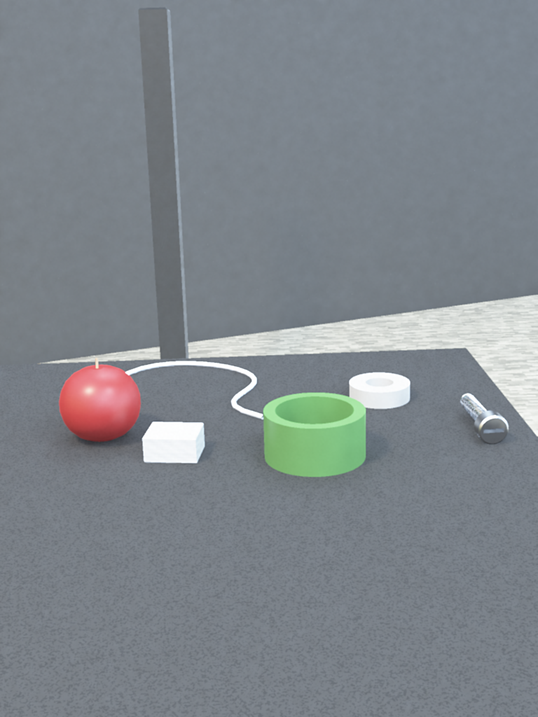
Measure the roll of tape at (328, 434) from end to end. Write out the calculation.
Actual size: about 9.5 cm
Edges: (264, 434), (365, 434)
Apparent size = 365 - 264 = 101 px
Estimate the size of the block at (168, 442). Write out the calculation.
Actual size: about 6.1 cm
Edges: (143, 442), (204, 443)
Apparent size = sqrt((204 - 143)^2 + (443 - 442)^2) = 61 px
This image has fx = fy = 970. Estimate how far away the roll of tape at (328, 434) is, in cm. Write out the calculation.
Distance = focal length * actual size / apparent size = 970 * 9.5 / 101 = 91.2 cm
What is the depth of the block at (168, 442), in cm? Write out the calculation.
Distance = focal length * actual size / apparent size = 970 * 6.1 / 61 = 97.0 cm
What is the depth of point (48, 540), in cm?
79.7
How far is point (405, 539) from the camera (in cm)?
78.3
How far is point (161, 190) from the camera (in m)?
2.37
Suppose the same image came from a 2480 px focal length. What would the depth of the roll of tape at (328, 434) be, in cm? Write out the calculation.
Distance = focal length * actual size / apparent size = 2480 * 9.5 / 101 = 233.3 cm
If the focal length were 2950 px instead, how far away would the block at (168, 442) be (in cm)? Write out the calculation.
Distance = focal length * actual size / apparent size = 2950 * 6.1 / 61 = 295.0 cm
